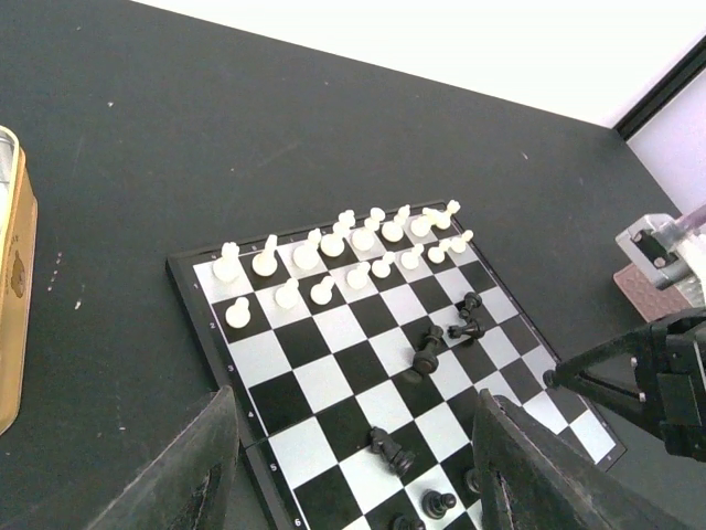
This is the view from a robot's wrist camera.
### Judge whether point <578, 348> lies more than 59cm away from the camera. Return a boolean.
False

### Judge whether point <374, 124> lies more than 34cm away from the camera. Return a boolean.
True

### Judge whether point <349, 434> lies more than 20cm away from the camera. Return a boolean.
True

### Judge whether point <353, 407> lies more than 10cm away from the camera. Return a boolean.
True

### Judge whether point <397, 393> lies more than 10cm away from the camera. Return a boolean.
True

